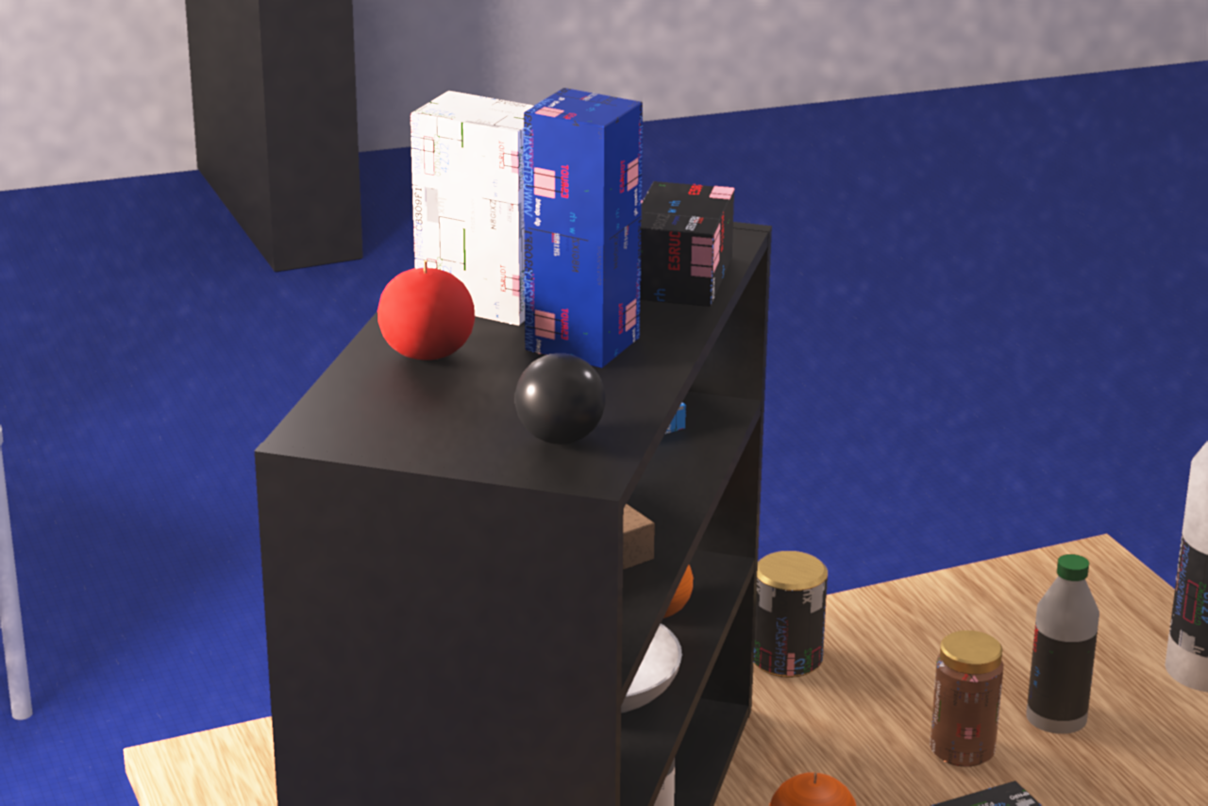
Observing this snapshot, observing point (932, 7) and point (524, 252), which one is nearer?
point (524, 252)

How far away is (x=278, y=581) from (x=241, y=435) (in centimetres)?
244.4

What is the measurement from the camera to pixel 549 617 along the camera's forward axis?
5.766 feet

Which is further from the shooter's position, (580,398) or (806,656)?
(806,656)

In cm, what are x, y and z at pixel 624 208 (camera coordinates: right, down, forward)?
(1.6, -15.1, 186.6)

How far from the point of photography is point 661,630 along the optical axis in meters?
2.11

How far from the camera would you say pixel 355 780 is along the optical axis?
187.2 centimetres

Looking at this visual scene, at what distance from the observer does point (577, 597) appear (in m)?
1.74

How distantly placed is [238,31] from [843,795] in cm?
301.5

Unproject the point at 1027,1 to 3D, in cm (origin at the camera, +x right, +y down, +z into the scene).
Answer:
(103.2, -97.9, 587.6)

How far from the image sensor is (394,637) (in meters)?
1.80

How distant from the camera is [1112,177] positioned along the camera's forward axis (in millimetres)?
5372

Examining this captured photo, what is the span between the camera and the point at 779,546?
388.4 centimetres

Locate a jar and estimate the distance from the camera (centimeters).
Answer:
[966,698], 226.5 centimeters

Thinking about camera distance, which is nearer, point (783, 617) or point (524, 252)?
point (524, 252)

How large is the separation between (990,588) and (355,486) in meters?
1.05

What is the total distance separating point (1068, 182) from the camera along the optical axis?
5.34m

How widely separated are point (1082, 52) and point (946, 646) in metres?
3.97
